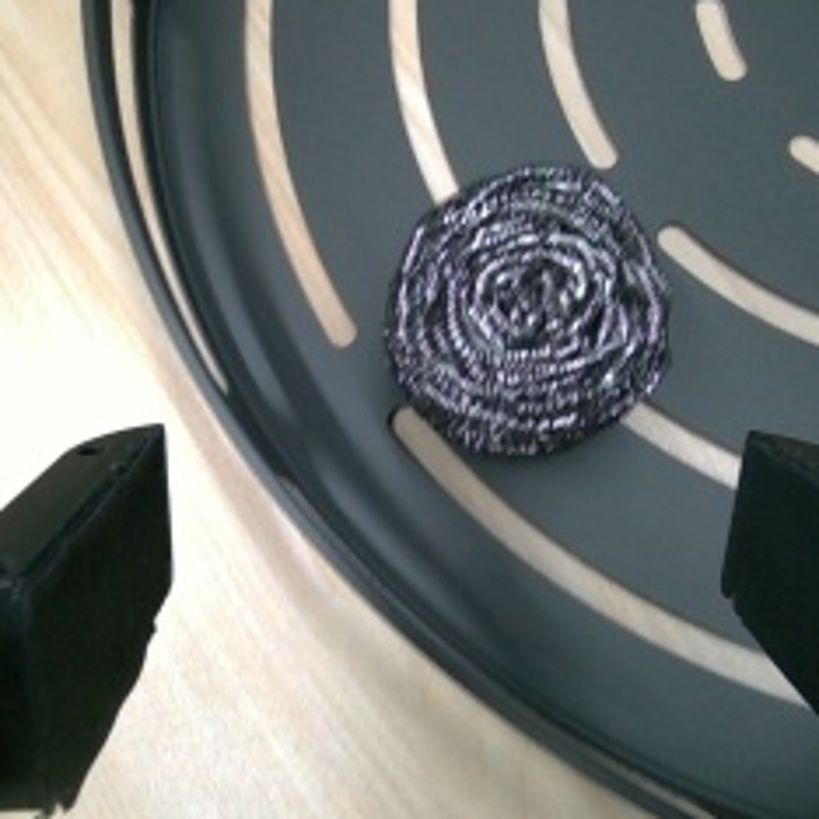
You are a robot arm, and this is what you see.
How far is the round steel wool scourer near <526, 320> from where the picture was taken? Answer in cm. 14.7
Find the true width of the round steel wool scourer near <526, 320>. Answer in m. 0.056
